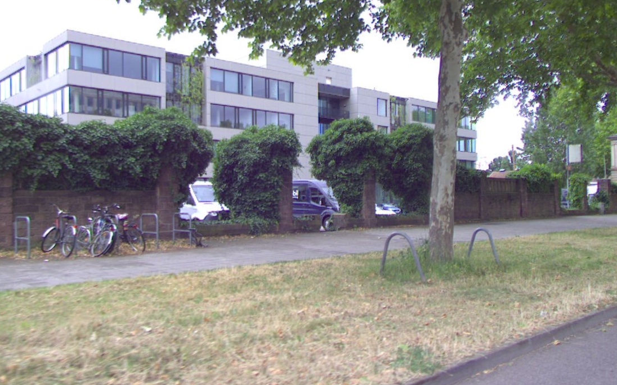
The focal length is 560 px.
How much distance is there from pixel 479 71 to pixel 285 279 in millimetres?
21686

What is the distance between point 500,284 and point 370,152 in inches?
574

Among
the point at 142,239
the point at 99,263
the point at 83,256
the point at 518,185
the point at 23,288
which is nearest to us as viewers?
the point at 23,288

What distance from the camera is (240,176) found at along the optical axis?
19.0 metres

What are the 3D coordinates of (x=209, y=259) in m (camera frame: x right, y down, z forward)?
(-2.13, 1.37, 11.80)

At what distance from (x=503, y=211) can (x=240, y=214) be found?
17.5 m

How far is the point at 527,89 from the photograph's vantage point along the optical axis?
1139 inches

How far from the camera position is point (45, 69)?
52119mm

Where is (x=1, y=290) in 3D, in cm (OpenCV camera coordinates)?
(-443, 137, 779)

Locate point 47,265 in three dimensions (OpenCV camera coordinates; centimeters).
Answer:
(-506, 137, 1049)

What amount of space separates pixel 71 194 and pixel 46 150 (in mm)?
1272

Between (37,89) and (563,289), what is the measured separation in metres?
54.9

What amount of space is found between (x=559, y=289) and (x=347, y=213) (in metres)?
13.8

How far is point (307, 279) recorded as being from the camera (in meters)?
9.14

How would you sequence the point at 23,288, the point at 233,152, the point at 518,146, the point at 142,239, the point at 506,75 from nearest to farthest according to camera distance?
the point at 23,288 → the point at 142,239 → the point at 233,152 → the point at 506,75 → the point at 518,146

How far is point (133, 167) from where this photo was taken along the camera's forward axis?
1502 centimetres

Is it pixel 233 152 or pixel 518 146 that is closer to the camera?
pixel 233 152

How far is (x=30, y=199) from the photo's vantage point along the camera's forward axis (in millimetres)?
13492

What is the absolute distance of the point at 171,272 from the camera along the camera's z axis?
31.6 ft

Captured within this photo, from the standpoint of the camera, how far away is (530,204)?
33.3m

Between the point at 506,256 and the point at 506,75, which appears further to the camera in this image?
the point at 506,75

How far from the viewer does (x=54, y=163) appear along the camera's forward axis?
44.9 ft
